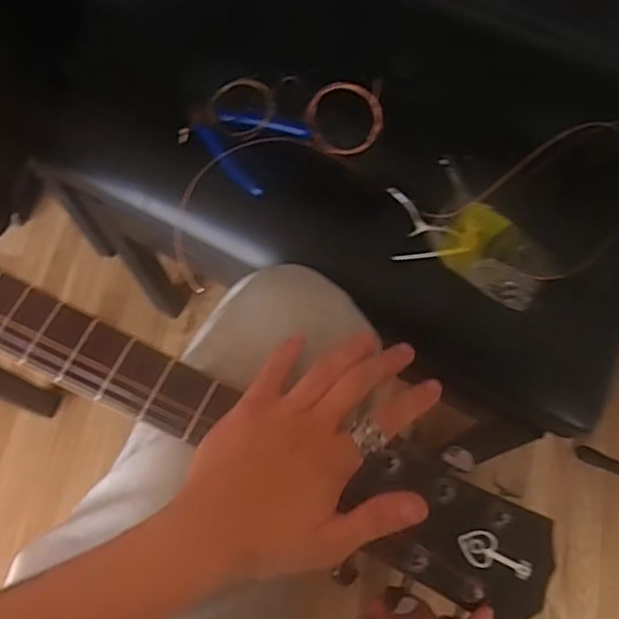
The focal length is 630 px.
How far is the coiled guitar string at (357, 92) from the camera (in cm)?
55.2
